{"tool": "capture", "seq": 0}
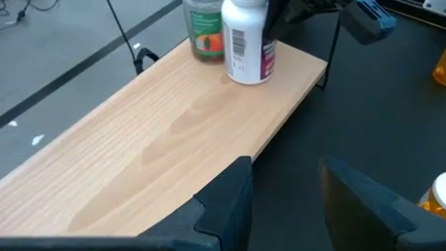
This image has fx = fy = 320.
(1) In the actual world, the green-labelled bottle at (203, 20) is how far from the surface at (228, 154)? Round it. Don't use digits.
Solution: Sixteen centimetres
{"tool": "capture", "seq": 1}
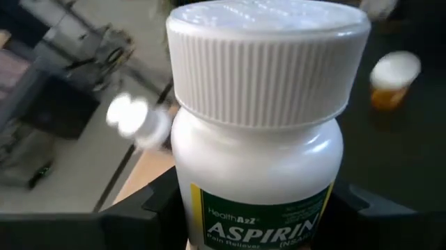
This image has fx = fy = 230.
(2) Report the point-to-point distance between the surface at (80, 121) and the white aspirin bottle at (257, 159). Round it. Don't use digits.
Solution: Two hundred fifty-nine centimetres
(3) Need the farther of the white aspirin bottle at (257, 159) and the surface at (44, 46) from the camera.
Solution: The surface at (44, 46)
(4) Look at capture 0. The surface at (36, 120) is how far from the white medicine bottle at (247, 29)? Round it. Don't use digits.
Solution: One hundred fifty-one centimetres
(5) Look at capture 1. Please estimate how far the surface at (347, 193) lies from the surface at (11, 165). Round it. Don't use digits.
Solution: Three hundred forty-one centimetres
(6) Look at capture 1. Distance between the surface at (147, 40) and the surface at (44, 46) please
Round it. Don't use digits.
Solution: One hundred nineteen centimetres
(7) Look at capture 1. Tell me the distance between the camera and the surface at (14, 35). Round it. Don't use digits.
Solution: Two hundred seventeen centimetres
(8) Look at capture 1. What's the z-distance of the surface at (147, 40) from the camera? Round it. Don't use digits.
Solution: Two hundred forty-four centimetres
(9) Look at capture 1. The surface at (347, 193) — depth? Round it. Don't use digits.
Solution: Seven centimetres
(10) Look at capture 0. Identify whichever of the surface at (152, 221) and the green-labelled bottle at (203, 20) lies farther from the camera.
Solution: The green-labelled bottle at (203, 20)
